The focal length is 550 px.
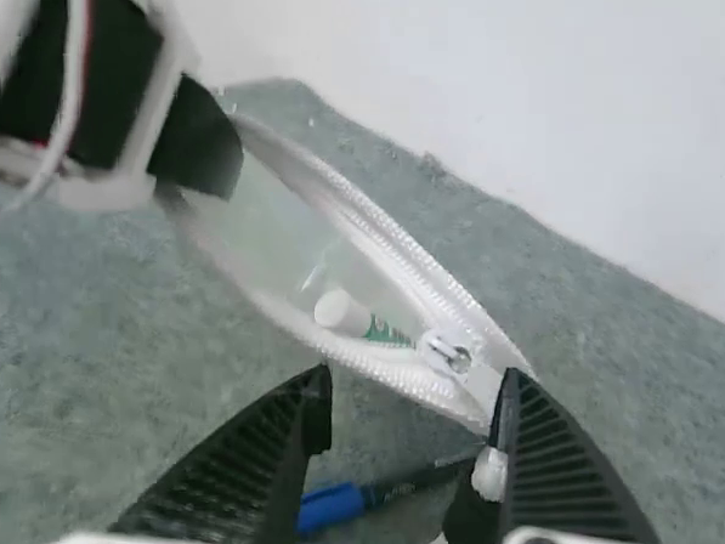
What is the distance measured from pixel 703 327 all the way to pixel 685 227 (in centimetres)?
7.2

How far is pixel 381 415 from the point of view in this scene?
300 mm

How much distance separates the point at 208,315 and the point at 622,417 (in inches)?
9.98

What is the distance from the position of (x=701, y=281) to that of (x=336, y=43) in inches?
16.06

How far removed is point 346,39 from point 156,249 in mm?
310

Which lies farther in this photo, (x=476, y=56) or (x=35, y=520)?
(x=476, y=56)

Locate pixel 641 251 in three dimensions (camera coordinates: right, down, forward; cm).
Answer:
(21.6, -1.5, 41.7)

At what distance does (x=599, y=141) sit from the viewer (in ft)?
1.329

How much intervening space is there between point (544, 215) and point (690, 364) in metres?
0.171

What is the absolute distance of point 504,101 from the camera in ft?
1.481

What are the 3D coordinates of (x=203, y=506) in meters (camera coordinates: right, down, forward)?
(-0.024, 0.036, 0.084)

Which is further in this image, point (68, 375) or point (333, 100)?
point (333, 100)

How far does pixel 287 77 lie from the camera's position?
0.650m

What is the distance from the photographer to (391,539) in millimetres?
247

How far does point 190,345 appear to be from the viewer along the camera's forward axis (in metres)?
0.319

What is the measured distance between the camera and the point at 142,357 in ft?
1.018

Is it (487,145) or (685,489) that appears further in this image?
(487,145)

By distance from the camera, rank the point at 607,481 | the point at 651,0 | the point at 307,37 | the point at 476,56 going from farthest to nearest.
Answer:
the point at 307,37 → the point at 476,56 → the point at 651,0 → the point at 607,481

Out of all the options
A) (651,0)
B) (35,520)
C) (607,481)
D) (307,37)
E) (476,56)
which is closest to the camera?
(607,481)

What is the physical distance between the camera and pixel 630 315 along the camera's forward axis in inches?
15.41

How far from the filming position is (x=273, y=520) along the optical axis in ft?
0.299

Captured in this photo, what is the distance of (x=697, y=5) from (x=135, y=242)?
0.393 metres

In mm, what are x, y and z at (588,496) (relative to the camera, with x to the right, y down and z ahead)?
(35, 35, 84)
